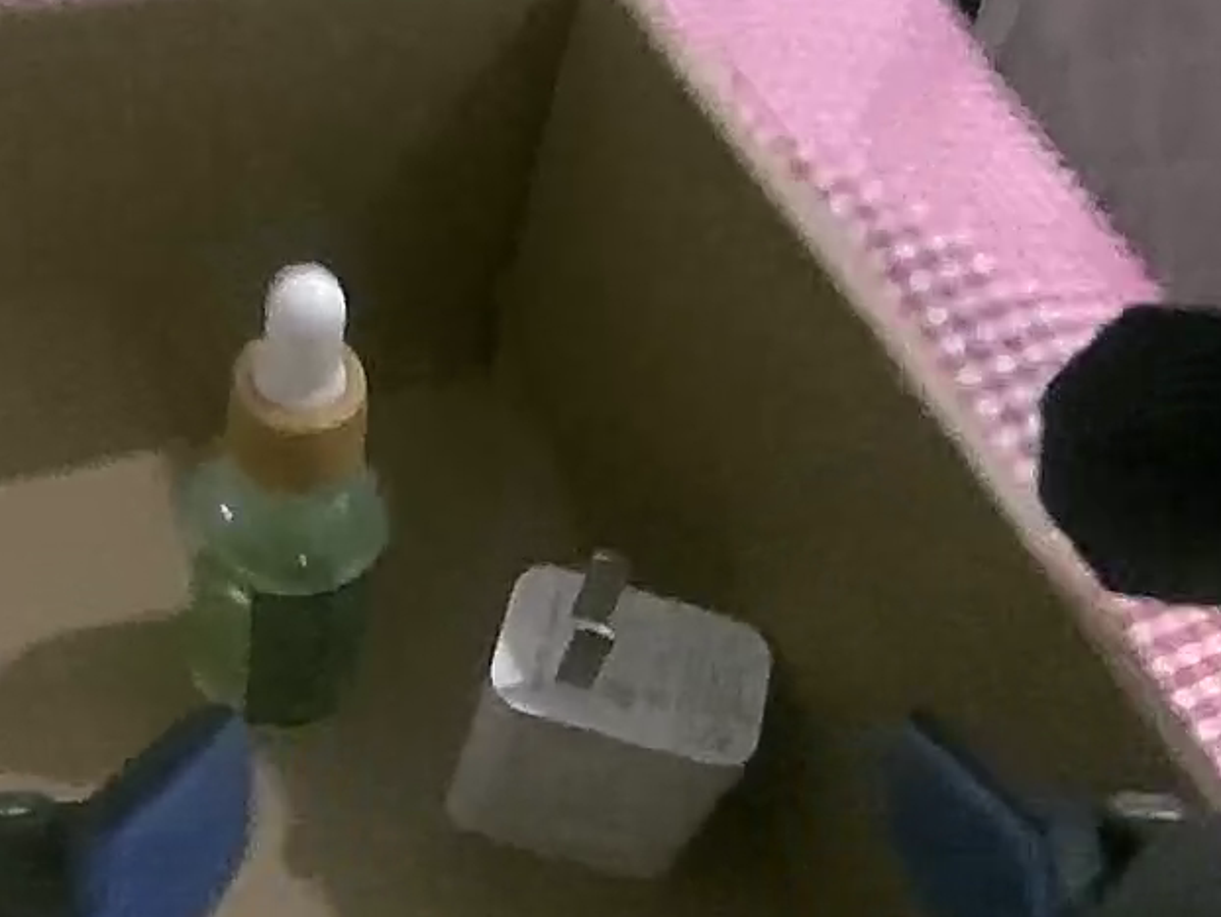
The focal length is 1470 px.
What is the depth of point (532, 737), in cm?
22.1
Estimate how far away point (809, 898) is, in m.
0.240
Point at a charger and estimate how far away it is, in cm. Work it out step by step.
Pixel: (615, 743)
Edge pixels: (486, 679), (751, 764)
Size in the image = sqrt((751 - 486)**2 + (764 - 679)**2) = 278 px
Actual size ~ 4.3 cm
Distance = focal length * actual size / size in the image = 1470 * 4.3 / 278 = 22.7 cm
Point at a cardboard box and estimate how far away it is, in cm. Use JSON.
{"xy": [89, 154], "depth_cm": 23.2}
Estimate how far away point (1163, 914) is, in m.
0.084
